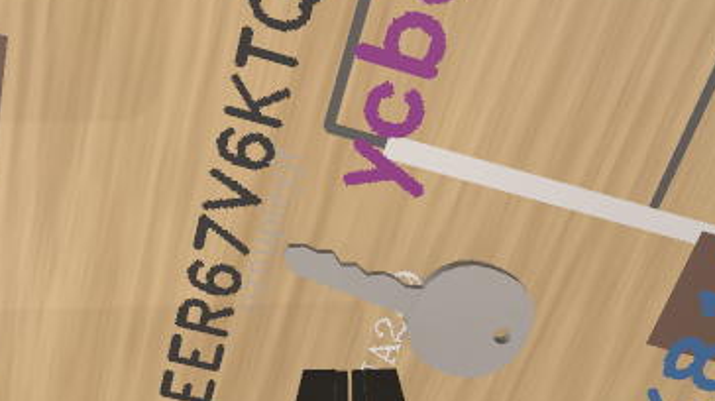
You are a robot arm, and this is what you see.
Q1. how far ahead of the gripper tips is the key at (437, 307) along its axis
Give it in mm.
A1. Roughly 11 millimetres ahead of the tips.

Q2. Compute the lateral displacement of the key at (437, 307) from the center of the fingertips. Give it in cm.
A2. Estimate: 2 centimetres to the right.

